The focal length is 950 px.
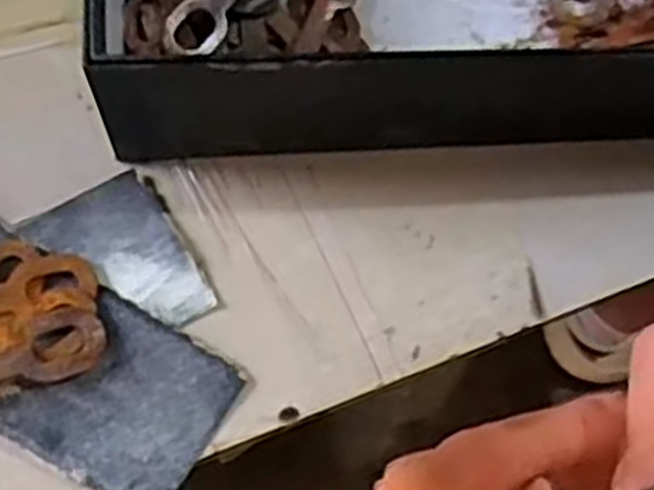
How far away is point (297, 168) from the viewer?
1.127ft

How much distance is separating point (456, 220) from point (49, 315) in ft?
0.47

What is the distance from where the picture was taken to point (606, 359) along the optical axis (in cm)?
74.4

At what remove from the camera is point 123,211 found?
0.33m

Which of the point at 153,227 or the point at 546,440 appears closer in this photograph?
the point at 546,440

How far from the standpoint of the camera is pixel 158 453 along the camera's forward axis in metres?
0.30

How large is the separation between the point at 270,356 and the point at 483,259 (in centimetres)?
8.3

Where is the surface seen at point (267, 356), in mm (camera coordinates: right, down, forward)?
(-20, 37, 318)

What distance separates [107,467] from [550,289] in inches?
6.33

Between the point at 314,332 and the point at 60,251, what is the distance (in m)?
0.09

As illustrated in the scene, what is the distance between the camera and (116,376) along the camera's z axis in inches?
12.25

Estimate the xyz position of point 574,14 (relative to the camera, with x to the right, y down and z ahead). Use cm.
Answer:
(9.6, -8.9, 36.5)

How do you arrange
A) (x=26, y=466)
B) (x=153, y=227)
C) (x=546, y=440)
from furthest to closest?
(x=153, y=227)
(x=26, y=466)
(x=546, y=440)

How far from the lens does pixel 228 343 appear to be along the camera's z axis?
1.044 ft

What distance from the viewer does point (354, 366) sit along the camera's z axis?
0.32m

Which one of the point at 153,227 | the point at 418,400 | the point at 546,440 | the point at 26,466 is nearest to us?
the point at 546,440

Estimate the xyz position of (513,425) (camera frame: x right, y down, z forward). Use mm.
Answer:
(40, 38, 201)

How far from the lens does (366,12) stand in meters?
0.36

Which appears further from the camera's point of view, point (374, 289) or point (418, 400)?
point (418, 400)

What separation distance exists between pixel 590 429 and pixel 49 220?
0.668 ft

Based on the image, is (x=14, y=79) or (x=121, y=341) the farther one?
(x=14, y=79)

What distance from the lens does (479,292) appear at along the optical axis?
1.083 ft

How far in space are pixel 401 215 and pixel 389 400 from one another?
44.4 centimetres
